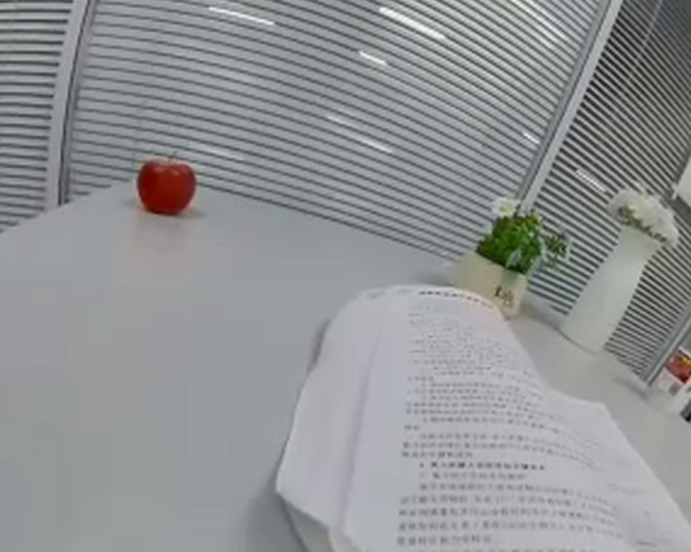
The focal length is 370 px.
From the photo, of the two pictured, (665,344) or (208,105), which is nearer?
(208,105)

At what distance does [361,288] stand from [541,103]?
32.29 inches

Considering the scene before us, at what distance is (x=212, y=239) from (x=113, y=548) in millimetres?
413

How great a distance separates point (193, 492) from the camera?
12.8cm

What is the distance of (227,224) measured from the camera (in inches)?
22.24

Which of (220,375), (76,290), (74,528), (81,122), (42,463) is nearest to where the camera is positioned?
(74,528)

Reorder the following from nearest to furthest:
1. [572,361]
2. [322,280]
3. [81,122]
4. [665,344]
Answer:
[322,280] → [572,361] → [81,122] → [665,344]

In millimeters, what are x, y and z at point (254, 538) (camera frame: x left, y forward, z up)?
(37, 116, -101)

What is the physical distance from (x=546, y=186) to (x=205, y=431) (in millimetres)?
1093

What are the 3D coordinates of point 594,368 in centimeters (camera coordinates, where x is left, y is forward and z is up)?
(-41.7, 52.9, -13.2)

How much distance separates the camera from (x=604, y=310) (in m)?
0.62

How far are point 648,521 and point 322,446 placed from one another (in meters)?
0.24

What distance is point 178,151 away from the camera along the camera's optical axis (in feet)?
2.66

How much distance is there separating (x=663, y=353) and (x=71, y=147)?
2.25 m

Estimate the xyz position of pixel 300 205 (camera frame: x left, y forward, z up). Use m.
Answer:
(0.107, 0.904, 0.171)

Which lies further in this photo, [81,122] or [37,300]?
[81,122]

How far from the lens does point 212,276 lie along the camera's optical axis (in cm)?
35.6

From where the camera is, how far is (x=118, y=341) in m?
0.21

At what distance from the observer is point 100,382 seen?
0.17 m

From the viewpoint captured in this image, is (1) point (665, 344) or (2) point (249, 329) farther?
(1) point (665, 344)

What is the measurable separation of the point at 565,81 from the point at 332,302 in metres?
0.97

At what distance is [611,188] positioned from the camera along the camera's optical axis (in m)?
1.03

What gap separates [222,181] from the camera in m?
0.85
